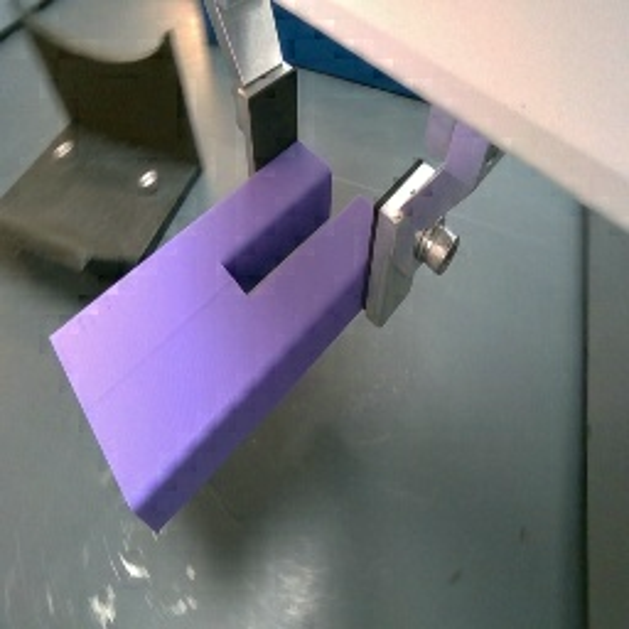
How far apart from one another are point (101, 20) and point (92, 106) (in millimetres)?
169

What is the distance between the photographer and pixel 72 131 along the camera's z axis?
0.29m

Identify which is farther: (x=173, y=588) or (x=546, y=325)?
(x=546, y=325)

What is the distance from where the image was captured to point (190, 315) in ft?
0.38

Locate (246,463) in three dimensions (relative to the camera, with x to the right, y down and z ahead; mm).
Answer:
(-29, 53, 183)

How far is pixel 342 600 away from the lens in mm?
156

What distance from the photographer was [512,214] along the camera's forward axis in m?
0.25

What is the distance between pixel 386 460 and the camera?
7.11 inches

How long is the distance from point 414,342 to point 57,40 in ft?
0.88

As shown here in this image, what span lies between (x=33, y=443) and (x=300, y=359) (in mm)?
159

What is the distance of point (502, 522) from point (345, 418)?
77 millimetres

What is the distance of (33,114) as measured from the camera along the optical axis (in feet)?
1.05

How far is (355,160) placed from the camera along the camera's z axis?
0.28m

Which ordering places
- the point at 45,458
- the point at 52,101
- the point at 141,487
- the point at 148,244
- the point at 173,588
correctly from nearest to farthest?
1. the point at 141,487
2. the point at 173,588
3. the point at 45,458
4. the point at 148,244
5. the point at 52,101

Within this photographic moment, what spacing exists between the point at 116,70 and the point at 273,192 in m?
0.17

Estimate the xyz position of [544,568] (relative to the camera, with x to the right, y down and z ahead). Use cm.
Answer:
(9.9, 7.9, 15.8)

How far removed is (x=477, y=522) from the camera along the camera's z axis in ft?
0.55

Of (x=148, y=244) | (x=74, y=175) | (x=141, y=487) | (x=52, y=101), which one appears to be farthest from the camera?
(x=52, y=101)

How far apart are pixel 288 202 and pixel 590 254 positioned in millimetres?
187

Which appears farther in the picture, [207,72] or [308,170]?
[207,72]

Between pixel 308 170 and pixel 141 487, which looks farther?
pixel 308 170

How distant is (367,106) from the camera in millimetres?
303

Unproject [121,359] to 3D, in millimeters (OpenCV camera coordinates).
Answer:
(-53, 10, 109)
